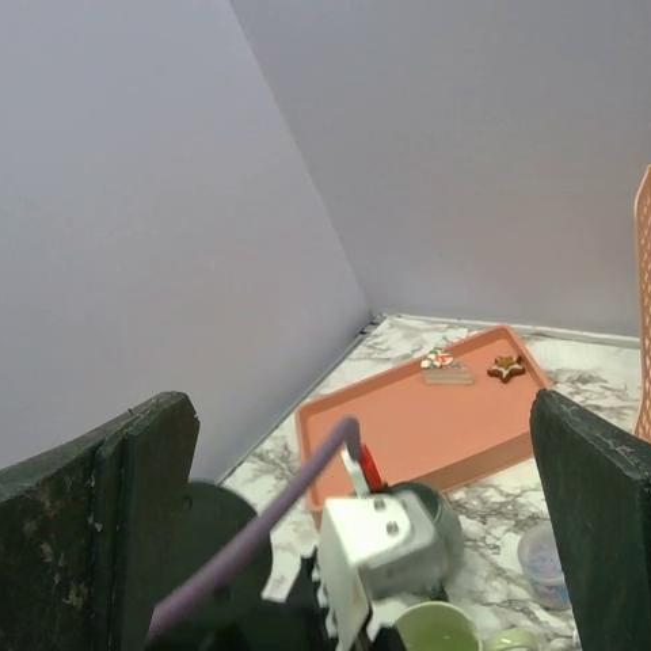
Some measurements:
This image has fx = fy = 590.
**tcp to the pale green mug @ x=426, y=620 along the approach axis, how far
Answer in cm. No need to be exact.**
~5 centimeters

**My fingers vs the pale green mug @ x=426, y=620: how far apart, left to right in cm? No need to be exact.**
4 centimeters right

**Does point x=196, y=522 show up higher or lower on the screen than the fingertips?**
lower

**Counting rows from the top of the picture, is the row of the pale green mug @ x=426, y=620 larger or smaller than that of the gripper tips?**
larger

